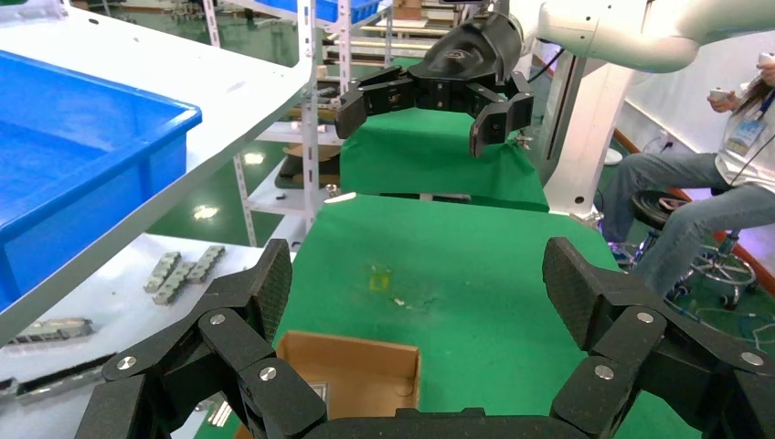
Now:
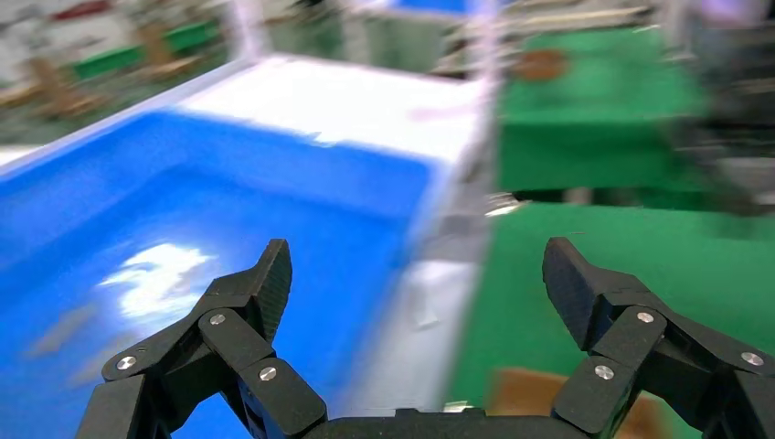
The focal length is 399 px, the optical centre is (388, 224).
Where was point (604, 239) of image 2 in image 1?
[421, 226]
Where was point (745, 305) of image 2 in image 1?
[517, 279]
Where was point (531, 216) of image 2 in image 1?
[359, 205]
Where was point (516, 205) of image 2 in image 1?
[352, 195]
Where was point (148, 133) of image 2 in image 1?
out of view
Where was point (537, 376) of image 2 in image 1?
[323, 336]
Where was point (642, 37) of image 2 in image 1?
hidden
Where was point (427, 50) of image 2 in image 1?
hidden
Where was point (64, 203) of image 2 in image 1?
out of view
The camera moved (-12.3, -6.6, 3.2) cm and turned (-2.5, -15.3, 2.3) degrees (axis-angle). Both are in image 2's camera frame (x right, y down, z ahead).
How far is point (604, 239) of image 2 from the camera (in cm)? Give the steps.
Match in image 1: (421, 226)
Lens distortion: small
Without the rotation = (421, 226) rotated by (2.5, 15.3, -2.3) degrees = (533, 204)
Parallax in x = 533 - 604 = -71 px
Pixels from centre = 533 - 388 = 145 px
Depth = (focal length × move right - pixels from centre × move ahead) / parallax = (399 × (-12.3) - 145 × 3.2) / (-71) = (-4907.7 - 464) / (-71) = -5371.7 / (-71) = 75.7 cm
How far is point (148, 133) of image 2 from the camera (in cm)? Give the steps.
Match in image 1: out of view, so can't triangulate
Estimated depth ≈ 46.5 cm
